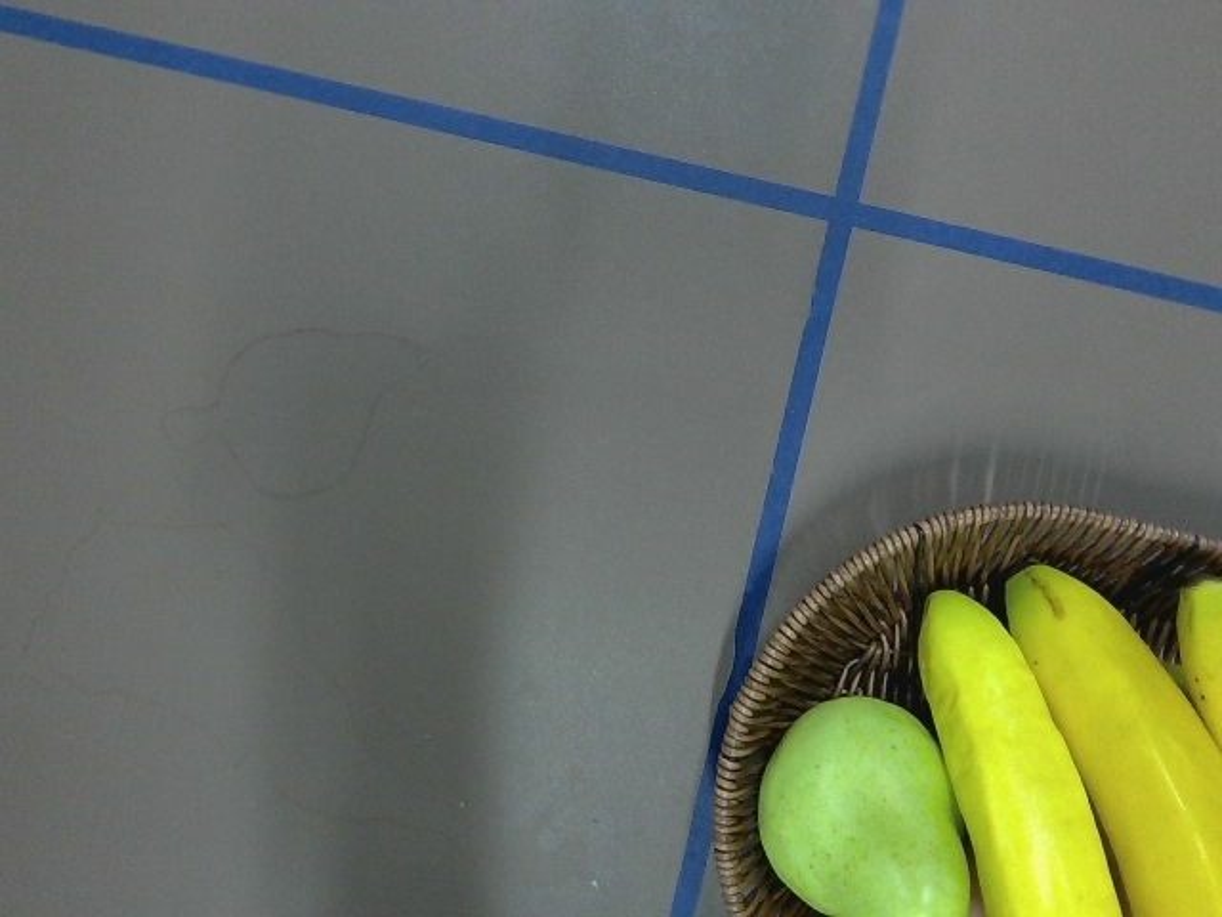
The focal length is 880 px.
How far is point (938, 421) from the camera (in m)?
0.362
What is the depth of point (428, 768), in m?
0.363
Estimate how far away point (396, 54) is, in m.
0.352
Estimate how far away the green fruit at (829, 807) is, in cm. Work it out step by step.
Real size ≈ 6.7 cm
Opposite edges: (758, 807), (955, 807)
Size in the image = 955 - 758 = 197 px
Depth = focal length * real size / size in the image = 880 * 6.7 / 197 = 29.9 cm
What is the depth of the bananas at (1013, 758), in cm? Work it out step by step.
Real size ≈ 3.7 cm
Opposite edges: (950, 776), (1064, 744)
Size in the image = sqrt((1064 - 950)^2 + (776 - 744)^2) = 118 px
Depth = focal length * real size / size in the image = 880 * 3.7 / 118 = 27.6 cm
